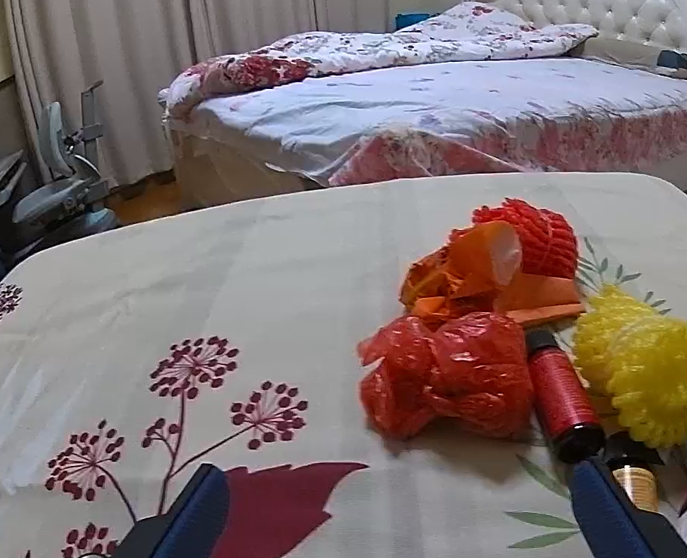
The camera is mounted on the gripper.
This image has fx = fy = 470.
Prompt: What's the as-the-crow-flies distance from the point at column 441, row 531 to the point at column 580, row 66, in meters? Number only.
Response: 1.765

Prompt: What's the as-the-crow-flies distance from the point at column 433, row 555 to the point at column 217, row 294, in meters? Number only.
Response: 0.237

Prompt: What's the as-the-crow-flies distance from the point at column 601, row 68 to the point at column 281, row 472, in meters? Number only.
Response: 1.850

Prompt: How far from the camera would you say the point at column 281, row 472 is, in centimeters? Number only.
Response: 19.0

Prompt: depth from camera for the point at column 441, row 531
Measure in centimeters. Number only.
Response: 15.5

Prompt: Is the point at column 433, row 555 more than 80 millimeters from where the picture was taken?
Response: yes

